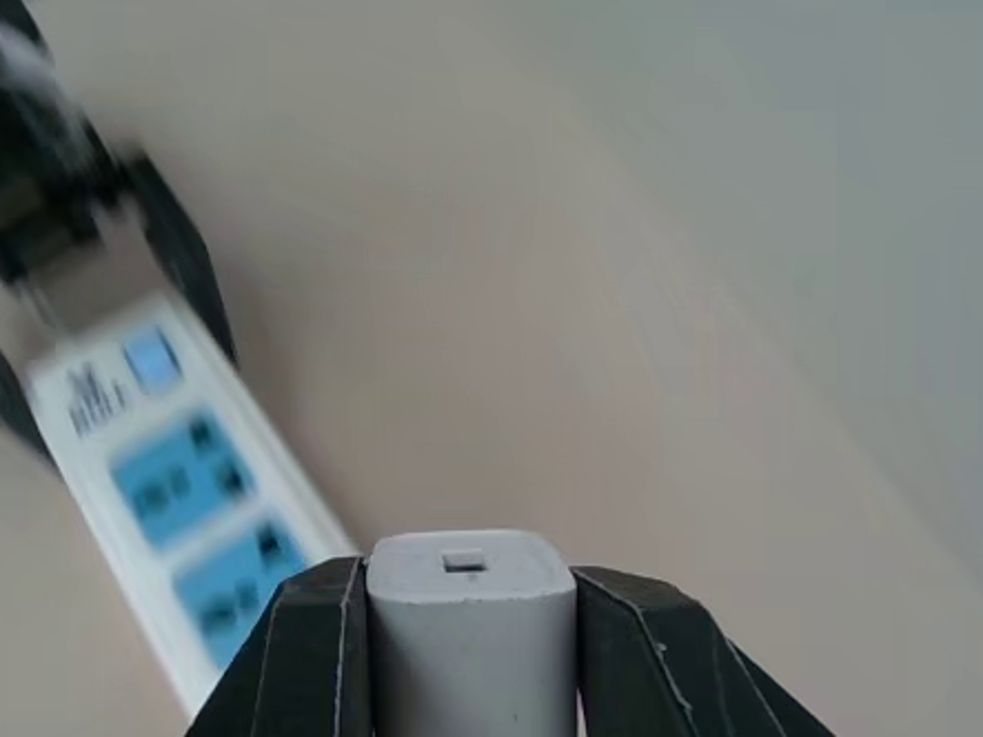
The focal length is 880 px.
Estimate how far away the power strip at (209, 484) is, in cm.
24.3
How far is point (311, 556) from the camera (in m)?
0.234
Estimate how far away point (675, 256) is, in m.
0.340
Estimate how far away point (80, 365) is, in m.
0.259
